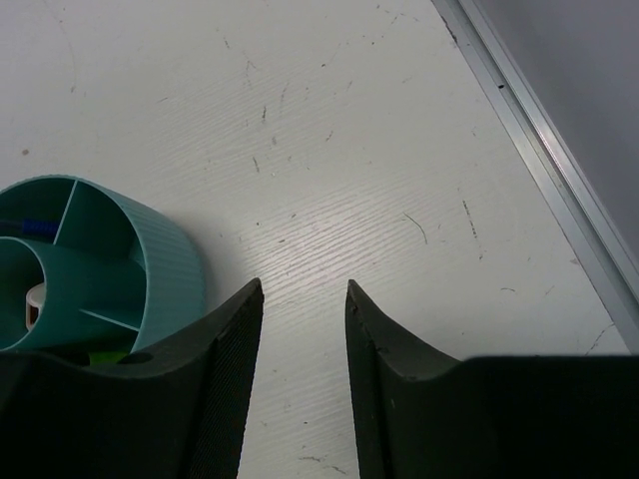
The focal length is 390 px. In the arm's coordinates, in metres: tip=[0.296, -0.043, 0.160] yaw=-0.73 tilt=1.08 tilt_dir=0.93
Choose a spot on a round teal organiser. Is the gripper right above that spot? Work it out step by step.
Round teal organiser: at (121, 273)
Going straight down, the gripper lands at: (346, 303)
Offset right in the picture ≈ -0.150 m
Offset up in the picture ≈ 0.019 m
Picture right, in the arm's axes = (cos(yaw), sin(yaw)) = (cos(-0.73), sin(-0.73)) = (0.745, -0.667)
Picture up, in the arm's axes = (-sin(yaw), cos(yaw)) = (0.667, 0.745)
Move = offset right × picture right + offset up × picture up = -0.150 × (0.745, -0.667) + 0.019 × (0.667, 0.745) = (-0.099, 0.114) m
New position = tip + move = (0.296, -0.043) + (-0.099, 0.114) = (0.197, 0.071) m
Length of the move = √((-0.099)² + 0.114²) = 0.151 m
Lined up (within 0.02 m)? 0.151 ≥ 0.02, so no
